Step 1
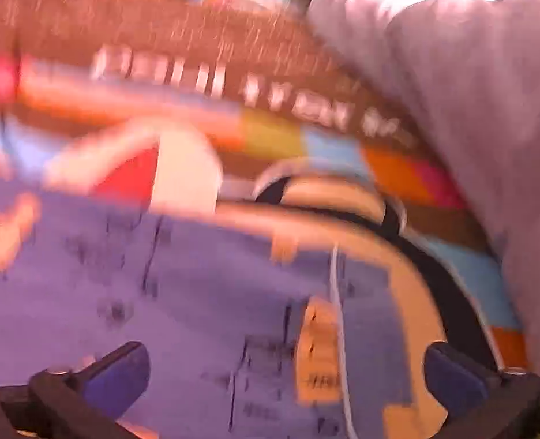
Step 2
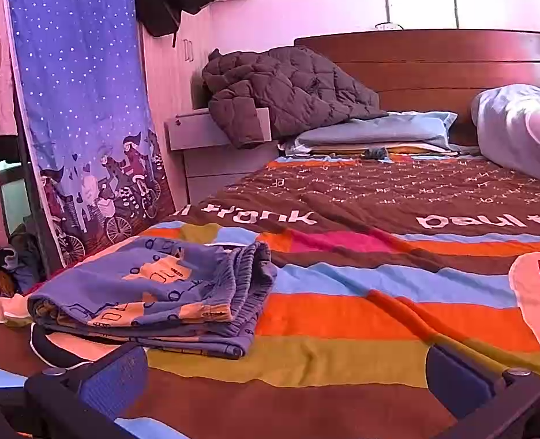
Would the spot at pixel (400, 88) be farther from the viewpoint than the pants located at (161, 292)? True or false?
True.
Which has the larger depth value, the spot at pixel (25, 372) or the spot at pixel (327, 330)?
The spot at pixel (327, 330).
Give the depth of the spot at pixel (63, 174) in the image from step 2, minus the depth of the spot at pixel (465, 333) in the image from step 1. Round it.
77 centimeters.
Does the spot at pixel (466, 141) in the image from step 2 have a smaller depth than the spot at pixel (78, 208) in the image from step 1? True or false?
False.
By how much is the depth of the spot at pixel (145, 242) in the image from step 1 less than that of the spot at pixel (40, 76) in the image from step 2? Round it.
70 centimeters.
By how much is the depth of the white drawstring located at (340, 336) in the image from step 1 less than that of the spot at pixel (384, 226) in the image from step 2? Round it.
45 centimeters.
